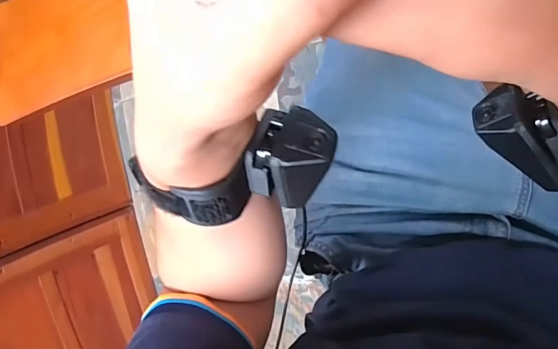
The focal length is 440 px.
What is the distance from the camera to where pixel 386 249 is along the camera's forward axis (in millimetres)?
386

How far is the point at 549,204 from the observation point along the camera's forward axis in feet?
1.066

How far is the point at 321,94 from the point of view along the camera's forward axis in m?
0.467

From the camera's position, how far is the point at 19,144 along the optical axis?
110.6 cm

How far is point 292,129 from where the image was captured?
0.211 m

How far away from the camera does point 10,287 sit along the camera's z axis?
1.002 meters

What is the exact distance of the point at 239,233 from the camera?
0.838ft
